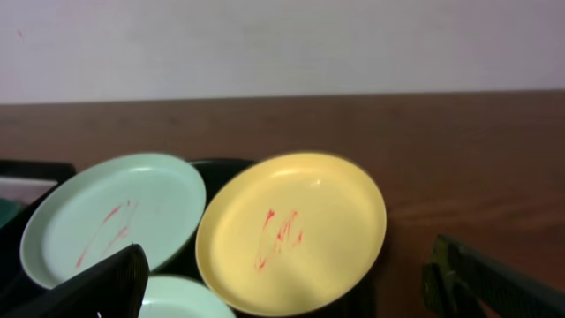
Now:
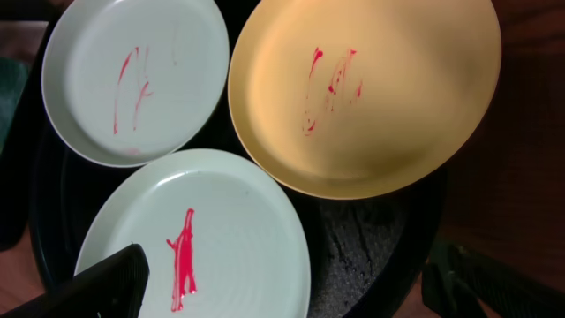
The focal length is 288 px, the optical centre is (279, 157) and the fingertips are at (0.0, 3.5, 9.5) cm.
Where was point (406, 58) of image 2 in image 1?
[331, 217]
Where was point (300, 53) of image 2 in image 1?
[258, 213]
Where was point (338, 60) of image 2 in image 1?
[285, 218]
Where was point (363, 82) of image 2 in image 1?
[302, 232]
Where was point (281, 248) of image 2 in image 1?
out of view
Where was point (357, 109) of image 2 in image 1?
[298, 251]
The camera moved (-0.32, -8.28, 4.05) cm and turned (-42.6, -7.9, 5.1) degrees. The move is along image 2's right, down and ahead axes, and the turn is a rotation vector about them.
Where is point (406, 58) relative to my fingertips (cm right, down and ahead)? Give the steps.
Match in image 1: (331, 217)
Lens distortion: small
Without the rotation = (331, 217) rotated by (42.6, 7.9, -5.1) degrees = (382, -26)
Shift in y = -26 - 58 = -84 px
Pixels from centre = -26 - 157 = -183 px
Depth = (focal length * move down - pixels from centre * move ahead) / shift = (288 * (-8.28) - (-183) * 4.05) / (-84) = (-2384.64 - (-741.15)) / (-84) = -1643.49 / (-84) = 19.6 cm
Right of the camera = (x - centre x) * depth / focal length = (406 - 279) * 19.6 / 288 = 8.6 cm
Down from the camera = (y - centre y) * depth / focal length = (58 - 157) * 19.6 / 288 = -6.7 cm
Offset = (right, down, depth) - fingertips = (8.6, -6.7, 19.6) - (0.0, 3.5, 9.5) = (8.6, -10.2, 10.1) cm
Between the fingers? no
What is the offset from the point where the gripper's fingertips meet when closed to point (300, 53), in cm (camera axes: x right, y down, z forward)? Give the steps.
Match in image 1: (258, 213)
Lens distortion: small
Without the rotation = (258, 213) rotated by (42.6, 7.9, -5.1) degrees = (294, -20)
Shift in y = -20 - 53 = -73 px
Pixels from centre = -20 - 157 = -177 px
Depth = (focal length * move down - pixels from centre * move ahead) / shift = (288 * (-8.28) - (-177) * 4.05) / (-73) = (-2384.64 - (-716.85)) / (-73) = -1667.79 / (-73) = 22.8 cm
Right of the camera = (x - centre x) * depth / focal length = (300 - 279) * 22.8 / 288 = 1.7 cm
Down from the camera = (y - centre y) * depth / focal length = (53 - 157) * 22.8 / 288 = -8.2 cm
Offset = (right, down, depth) - fingertips = (1.7, -8.2, 22.8) - (0.0, 3.5, 9.5) = (1.7, -11.7, 13.3) cm
Between the fingers? no
